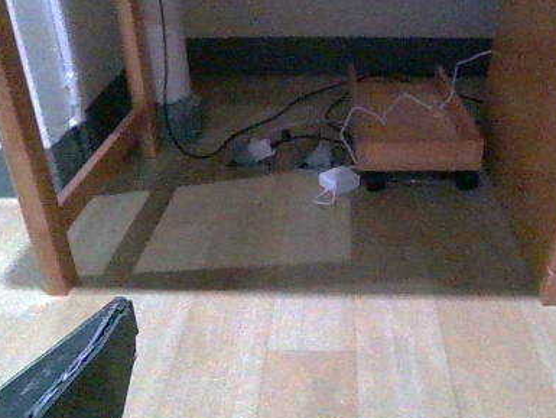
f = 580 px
### How much extra depth does point [146, 182] have over point [246, 279]?
Options: 26.6 cm | 44.7 cm
26.6 cm

### How much extra depth does point [413, 222] have over point [2, 365]?
Options: 52.2 cm | 24.6 cm
24.6 cm

### How much extra depth does point [351, 195] have over point [334, 386]?
Options: 38.3 cm | 26.1 cm
38.3 cm

### How much extra depth does point [119, 284] have over the floor seen at [332, 404]?
Options: 7.4 cm | 21.5 cm | 12.6 cm | 4.3 cm
21.5 cm

### Please determine how far apart point [119, 284] and the floor seen at [332, 404] are.
Options: 40.9 cm | 83.9 cm
40.9 cm

